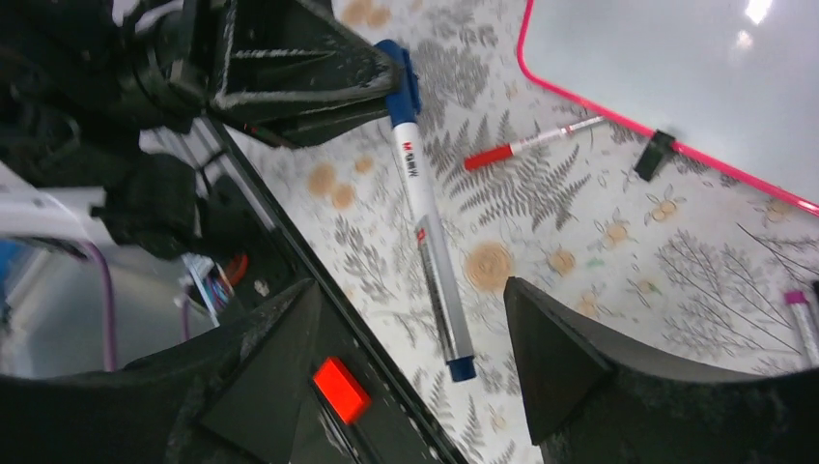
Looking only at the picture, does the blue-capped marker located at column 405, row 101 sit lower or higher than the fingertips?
The blue-capped marker located at column 405, row 101 is higher in the picture.

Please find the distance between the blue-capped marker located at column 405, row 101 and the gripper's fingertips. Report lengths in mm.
75 millimetres away.

